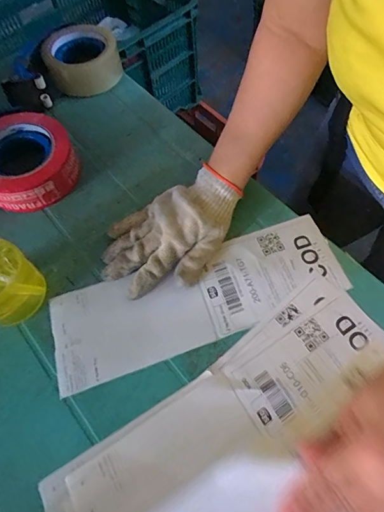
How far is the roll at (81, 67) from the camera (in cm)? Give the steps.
Opposite edges: (42, 60), (121, 60)
Real size: about 11.9 cm
Size in pixels = 121 - 42 = 79 px
Focal length: about 380 px
Depth = focal length * real size / size in pixels = 380 * 11.9 / 79 = 57.2 cm
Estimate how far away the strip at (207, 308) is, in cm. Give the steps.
Opposite edges: (55, 350), (329, 246)
Real size: about 31.1 cm
Size in pixels = sqrt((329 - 55)^2 + (350 - 246)^2) = 293 px
Depth = focal length * real size / size in pixels = 380 * 31.1 / 293 = 40.3 cm
